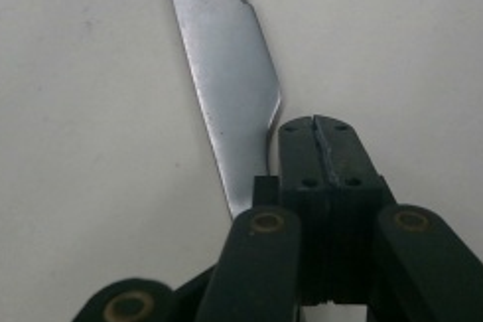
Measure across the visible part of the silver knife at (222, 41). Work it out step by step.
True size ≈ 2.1 cm
Endpoints: (185, 52), (261, 31)
Apparent size = √((261 - 185)² + (52 - 31)²) = 79 px
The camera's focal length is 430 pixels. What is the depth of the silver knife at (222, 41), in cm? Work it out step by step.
Distance = focal length · true size / apparent size = 430 · 2.1 / 79 = 11.4 cm
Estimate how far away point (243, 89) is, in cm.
11.4
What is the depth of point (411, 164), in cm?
11.7
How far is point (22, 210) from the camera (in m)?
0.10
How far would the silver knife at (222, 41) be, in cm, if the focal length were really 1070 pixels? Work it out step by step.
Distance = focal length · true size / apparent size = 1070 · 2.1 / 79 = 28.4 cm
